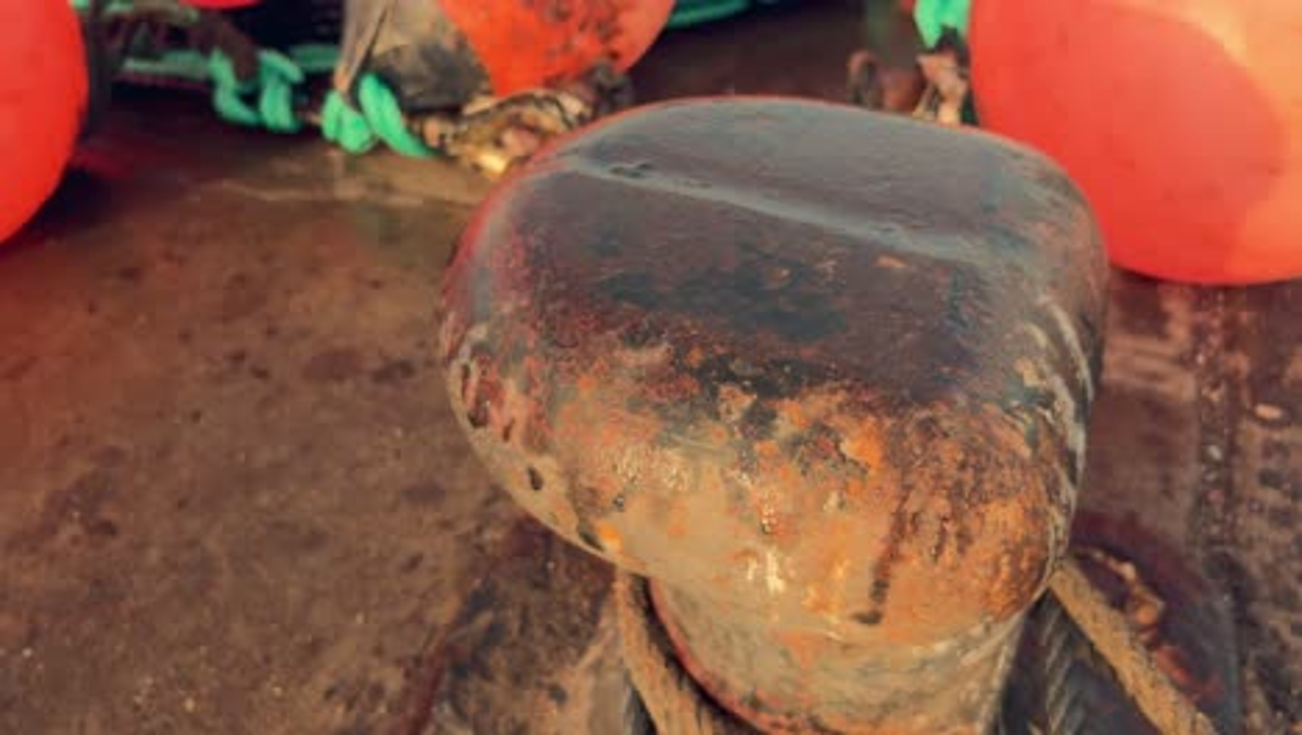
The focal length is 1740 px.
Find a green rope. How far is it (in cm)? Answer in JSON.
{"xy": [257, 93], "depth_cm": 240.1}
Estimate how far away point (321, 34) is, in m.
2.479
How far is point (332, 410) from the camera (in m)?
1.979
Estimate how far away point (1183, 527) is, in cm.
180.9
